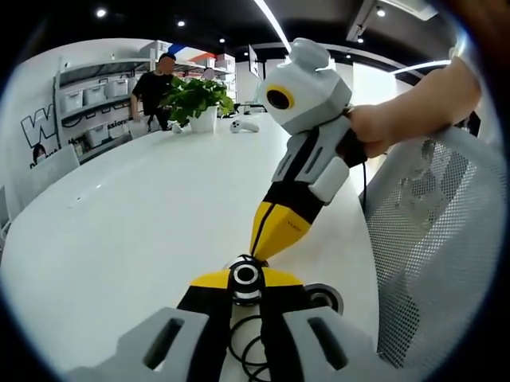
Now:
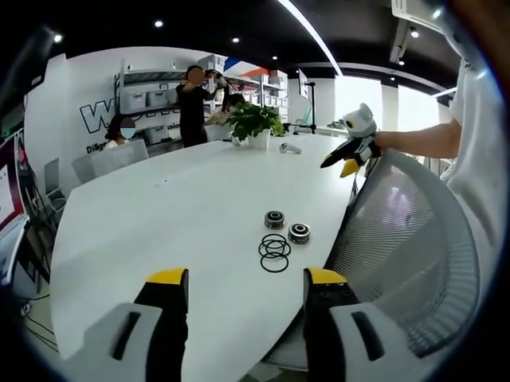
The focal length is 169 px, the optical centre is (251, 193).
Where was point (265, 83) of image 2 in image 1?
[211, 67]
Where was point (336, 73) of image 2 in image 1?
[287, 53]
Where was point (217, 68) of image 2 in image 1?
[159, 54]
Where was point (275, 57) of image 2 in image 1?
[222, 40]
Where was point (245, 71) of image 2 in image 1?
[190, 57]
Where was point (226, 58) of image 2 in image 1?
[170, 45]
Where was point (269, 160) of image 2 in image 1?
[218, 142]
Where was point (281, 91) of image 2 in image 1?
[228, 74]
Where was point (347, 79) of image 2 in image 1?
hidden
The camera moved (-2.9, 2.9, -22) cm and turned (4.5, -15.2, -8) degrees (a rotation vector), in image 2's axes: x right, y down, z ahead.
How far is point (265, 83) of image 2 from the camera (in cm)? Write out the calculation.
In image 1: (211, 67)
Lens distortion: too large to triangulate
Estimated depth ≈ 348.3 cm
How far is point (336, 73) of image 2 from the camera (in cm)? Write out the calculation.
In image 1: (287, 53)
Lens distortion: too large to triangulate
Estimated depth ≈ 402.4 cm
